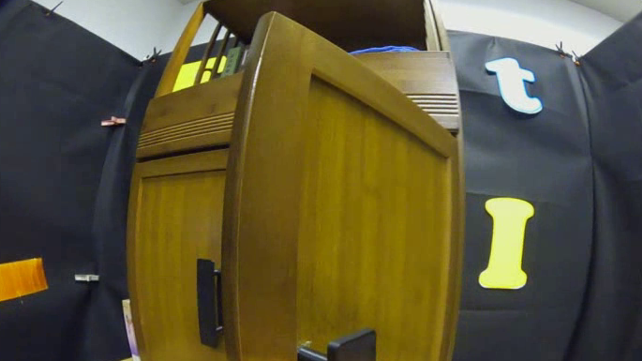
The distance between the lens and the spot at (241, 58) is 802mm.
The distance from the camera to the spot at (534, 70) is 893mm.
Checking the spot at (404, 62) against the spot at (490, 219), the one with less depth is the spot at (404, 62).
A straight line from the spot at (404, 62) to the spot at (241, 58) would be 580mm long.
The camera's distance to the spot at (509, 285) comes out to 773mm.
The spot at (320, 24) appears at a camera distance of 832mm.
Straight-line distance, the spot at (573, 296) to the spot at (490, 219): 458mm.
